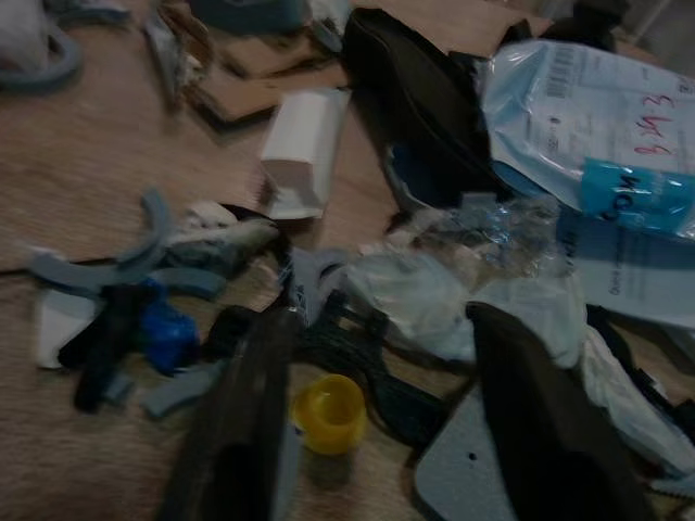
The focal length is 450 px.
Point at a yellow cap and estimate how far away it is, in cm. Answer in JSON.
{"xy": [328, 411], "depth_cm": 17.6}
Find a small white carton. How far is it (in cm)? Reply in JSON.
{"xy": [304, 135], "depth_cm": 25.4}
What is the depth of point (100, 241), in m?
0.21
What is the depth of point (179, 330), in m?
0.18
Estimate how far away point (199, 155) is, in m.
0.27
